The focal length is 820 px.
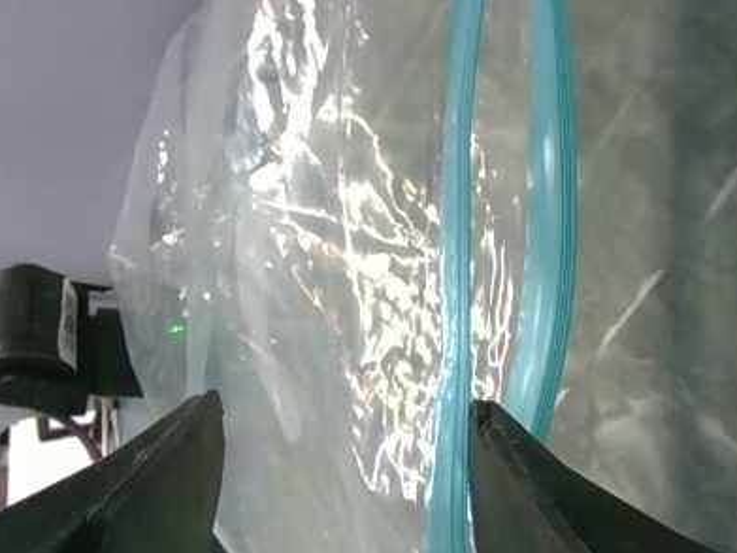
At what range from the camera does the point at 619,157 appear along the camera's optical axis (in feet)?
0.589

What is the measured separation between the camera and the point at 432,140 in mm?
264

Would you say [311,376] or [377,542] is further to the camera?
[311,376]

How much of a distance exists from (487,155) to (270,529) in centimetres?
22.7

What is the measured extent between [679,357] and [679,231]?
25 mm

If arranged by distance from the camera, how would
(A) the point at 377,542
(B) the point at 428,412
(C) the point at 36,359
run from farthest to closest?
(C) the point at 36,359 > (A) the point at 377,542 > (B) the point at 428,412

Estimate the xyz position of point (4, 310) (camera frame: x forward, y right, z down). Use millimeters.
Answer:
(504, -225, 21)

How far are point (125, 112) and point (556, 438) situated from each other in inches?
26.30

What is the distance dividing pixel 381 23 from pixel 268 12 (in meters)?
0.106

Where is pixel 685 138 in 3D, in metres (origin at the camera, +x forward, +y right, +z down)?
(0.162, 0.063, -0.027)

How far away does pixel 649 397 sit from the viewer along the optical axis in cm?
16.6

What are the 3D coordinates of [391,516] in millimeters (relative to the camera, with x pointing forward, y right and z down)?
(268, 7, 80)

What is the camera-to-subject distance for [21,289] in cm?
51.4

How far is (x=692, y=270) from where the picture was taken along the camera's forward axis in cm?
15.8

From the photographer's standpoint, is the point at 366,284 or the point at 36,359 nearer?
the point at 366,284

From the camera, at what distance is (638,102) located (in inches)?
6.92

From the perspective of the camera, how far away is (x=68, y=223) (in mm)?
859

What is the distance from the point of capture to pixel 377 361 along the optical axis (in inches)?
11.14

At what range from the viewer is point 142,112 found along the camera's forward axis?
77.7cm

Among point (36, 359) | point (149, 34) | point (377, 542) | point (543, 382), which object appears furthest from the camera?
point (149, 34)

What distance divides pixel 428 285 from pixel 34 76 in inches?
23.21

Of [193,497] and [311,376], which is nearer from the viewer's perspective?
[193,497]

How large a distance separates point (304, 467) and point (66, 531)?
0.264 metres
